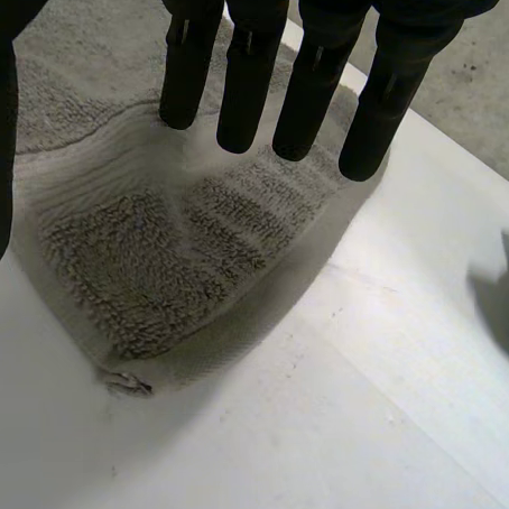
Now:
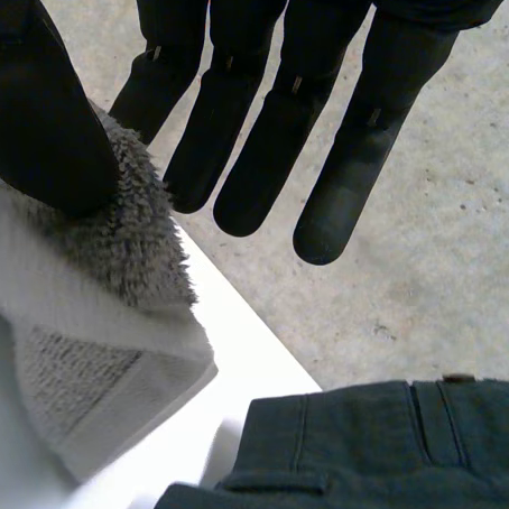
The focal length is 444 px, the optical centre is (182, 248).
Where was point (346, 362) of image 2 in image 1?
out of view
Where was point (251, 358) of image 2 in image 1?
[491, 200]
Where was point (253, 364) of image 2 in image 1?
[496, 205]
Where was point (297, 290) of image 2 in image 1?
out of view
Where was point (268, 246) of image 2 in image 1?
[494, 90]
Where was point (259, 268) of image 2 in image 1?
[485, 116]
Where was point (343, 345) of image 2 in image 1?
out of view
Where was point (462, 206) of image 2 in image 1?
out of view
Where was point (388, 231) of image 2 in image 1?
out of view
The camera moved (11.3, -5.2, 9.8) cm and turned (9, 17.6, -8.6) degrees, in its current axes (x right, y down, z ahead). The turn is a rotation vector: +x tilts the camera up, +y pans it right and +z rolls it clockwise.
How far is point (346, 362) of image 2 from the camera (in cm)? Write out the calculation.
Same point in image 1: out of view, so can't triangulate
Estimated depth ~ 55.0 cm
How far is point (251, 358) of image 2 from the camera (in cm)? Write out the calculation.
Same point in image 1: (491, 200)
Lens distortion: too large to triangulate
Estimated depth ~ 51.1 cm
